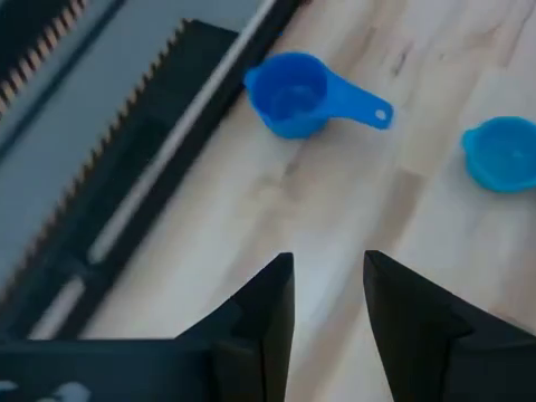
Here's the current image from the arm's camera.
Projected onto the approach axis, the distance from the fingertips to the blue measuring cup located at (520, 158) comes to 22.2 centimetres.
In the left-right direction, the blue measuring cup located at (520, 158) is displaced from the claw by 19.3 centimetres right.
